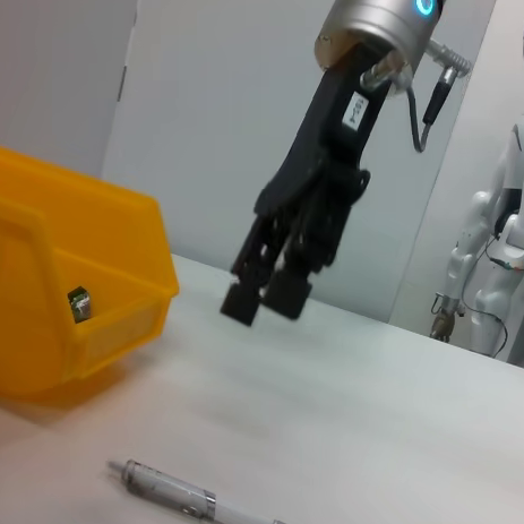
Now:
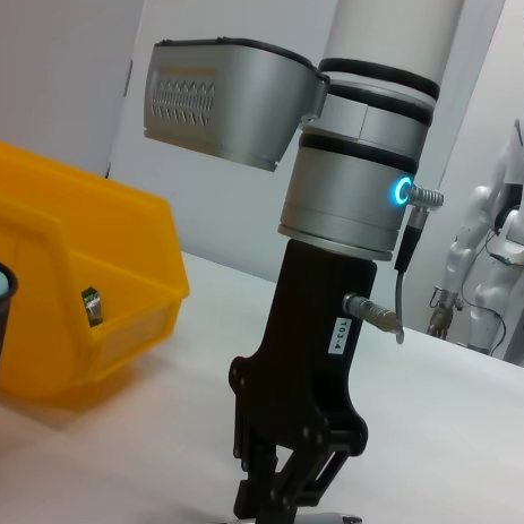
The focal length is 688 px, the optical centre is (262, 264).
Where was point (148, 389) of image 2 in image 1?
[138, 388]
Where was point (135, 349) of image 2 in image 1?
[123, 346]
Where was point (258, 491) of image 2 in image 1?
moved
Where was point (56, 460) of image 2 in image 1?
[40, 456]
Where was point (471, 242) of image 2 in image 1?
[472, 248]
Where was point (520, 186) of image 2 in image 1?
[519, 190]
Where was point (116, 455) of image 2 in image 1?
[102, 452]
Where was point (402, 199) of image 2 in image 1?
moved
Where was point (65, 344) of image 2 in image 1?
[50, 340]
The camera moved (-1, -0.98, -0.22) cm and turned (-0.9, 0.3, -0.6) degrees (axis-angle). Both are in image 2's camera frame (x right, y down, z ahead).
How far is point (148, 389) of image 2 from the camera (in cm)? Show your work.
In image 1: (138, 388)
Lens distortion: small
Without the rotation = (138, 388) rotated by (0.9, -0.3, 0.6) degrees = (133, 376)
Parallax in x = 133 - 148 = -15 px
Pixels from centre = 133 - 262 = -129 px
Depth = (focal length * move right - pixels from centre * move ahead) / parallax = (688 * (-1) - (-129) * (-0.22)) / (-15) = (-688 - 28.38) / (-15) = -716.38 / (-15) = 47.8 cm
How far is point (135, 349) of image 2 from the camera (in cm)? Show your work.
In image 1: (123, 346)
Lens distortion: small
Without the rotation = (123, 346) rotated by (0.9, -0.3, 0.6) degrees = (119, 334)
Parallax in x = 119 - 135 = -16 px
Pixels from centre = 119 - 262 = -143 px
Depth = (focal length * move right - pixels from centre * move ahead) / parallax = (688 * (-1) - (-143) * (-0.22)) / (-16) = (-688 - 31.46) / (-16) = -719.46 / (-16) = 45.0 cm
